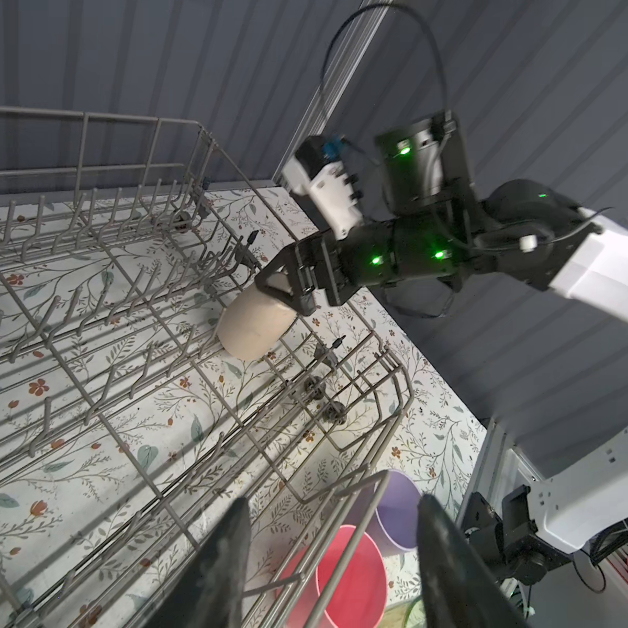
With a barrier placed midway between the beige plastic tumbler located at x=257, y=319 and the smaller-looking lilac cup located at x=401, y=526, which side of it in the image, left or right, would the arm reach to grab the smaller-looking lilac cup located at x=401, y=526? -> Right
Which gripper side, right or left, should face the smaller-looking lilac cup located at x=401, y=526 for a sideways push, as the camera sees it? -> Right
